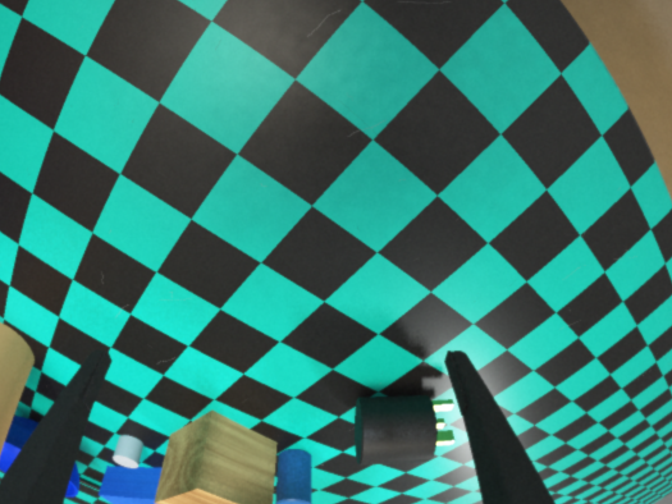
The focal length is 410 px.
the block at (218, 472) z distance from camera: 21.6 centimeters.
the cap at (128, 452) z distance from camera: 25.9 centimeters.
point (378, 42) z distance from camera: 12.8 centimeters.
